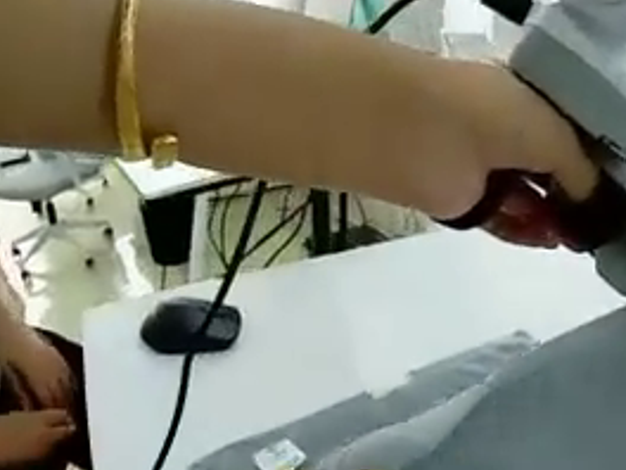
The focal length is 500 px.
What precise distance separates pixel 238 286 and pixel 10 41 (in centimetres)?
46.4

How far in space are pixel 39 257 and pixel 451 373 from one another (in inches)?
93.87

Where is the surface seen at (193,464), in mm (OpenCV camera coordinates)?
(-90, 169, 337)

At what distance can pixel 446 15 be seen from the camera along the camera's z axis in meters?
4.450

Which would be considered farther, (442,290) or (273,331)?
(442,290)

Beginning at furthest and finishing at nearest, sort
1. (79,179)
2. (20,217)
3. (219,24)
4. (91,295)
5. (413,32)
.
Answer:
(413,32) > (20,217) > (79,179) > (91,295) > (219,24)

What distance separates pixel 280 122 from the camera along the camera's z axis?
0.499ft

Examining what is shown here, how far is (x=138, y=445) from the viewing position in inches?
13.84

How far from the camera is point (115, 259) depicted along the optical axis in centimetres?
223.4

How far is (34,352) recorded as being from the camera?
61.6cm

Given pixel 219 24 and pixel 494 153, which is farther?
pixel 494 153

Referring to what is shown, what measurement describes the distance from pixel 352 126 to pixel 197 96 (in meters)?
0.049

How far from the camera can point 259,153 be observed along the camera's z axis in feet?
0.518

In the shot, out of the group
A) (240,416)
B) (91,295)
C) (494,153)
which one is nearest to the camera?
(494,153)

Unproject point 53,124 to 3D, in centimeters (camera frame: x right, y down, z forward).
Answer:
(-8.5, -3.7, 14.6)

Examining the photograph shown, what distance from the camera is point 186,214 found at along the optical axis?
211.7cm

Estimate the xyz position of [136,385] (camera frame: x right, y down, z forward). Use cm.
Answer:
(-16.0, 13.4, 41.7)

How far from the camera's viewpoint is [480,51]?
3.312 meters

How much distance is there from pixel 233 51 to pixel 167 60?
0.020m

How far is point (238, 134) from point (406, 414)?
30.4 centimetres

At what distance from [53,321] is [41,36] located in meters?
1.965

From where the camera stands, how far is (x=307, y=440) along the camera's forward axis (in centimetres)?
35.9

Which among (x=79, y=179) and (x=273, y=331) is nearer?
(x=273, y=331)
